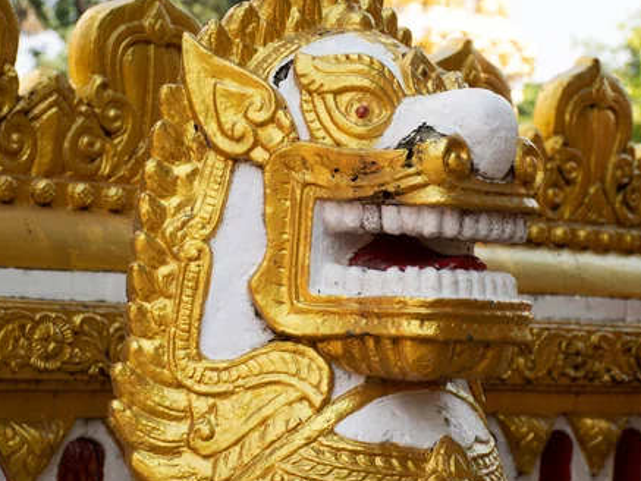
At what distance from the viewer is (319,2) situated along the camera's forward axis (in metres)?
3.81

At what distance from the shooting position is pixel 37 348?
4283mm

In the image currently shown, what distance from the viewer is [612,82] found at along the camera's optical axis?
5.89 m

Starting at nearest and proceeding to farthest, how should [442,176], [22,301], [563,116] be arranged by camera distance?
[442,176], [22,301], [563,116]

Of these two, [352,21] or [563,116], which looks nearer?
[352,21]

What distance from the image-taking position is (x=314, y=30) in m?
3.74

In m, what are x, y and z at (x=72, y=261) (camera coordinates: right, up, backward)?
(-0.45, -0.04, -4.46)

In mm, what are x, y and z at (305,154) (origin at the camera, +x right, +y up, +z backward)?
(-20, 120, -3444)

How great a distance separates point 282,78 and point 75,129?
1025 mm

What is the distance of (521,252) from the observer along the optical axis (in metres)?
5.70

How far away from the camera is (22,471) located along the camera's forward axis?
4333 millimetres

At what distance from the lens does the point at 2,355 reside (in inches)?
166

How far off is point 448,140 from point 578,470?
275 centimetres

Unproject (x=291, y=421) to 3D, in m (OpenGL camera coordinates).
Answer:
(-0.04, -0.25, -3.44)

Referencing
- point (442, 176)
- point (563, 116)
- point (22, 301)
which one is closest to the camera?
point (442, 176)

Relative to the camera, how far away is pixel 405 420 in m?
3.46

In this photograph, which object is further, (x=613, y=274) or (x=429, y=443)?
(x=613, y=274)

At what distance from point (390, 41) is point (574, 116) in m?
2.18

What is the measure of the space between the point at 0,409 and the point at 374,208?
1.20 m

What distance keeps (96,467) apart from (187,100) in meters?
1.18

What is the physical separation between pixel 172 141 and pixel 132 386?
1.21ft

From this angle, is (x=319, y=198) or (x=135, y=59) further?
(x=135, y=59)

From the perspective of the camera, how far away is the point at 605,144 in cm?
594
